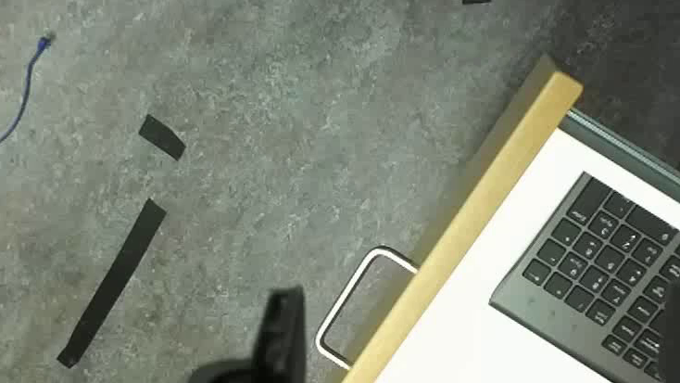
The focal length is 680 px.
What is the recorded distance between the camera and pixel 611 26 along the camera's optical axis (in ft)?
3.72

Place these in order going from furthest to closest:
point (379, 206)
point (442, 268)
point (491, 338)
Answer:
1. point (379, 206)
2. point (491, 338)
3. point (442, 268)

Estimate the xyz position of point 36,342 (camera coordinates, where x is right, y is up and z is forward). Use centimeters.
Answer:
(-71.4, -35.7, 159.4)

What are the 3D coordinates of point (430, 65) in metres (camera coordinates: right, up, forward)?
(0.161, 0.223, 1.220)

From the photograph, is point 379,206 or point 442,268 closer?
point 442,268

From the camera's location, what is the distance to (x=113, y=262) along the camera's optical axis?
1.49 metres

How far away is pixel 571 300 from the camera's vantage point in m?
0.51

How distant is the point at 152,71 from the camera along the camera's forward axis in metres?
1.36

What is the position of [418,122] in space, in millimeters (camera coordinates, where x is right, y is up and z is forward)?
(143, 125, 1250)

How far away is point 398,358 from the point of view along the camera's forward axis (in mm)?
560

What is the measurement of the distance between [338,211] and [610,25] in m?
0.58

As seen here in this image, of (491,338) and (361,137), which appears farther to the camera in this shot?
(361,137)

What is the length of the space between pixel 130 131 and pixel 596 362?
1.11 m

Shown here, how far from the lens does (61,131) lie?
1.44 metres

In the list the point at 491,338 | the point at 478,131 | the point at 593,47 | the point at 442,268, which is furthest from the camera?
the point at 478,131

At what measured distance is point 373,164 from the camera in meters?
1.29

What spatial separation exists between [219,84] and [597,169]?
3.334ft

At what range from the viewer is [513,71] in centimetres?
118.8

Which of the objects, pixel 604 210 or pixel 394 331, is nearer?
pixel 394 331

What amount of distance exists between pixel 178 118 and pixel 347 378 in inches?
39.49

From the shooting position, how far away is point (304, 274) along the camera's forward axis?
54.31 inches

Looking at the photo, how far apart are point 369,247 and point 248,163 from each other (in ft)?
0.95

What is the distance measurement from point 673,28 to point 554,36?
0.605ft
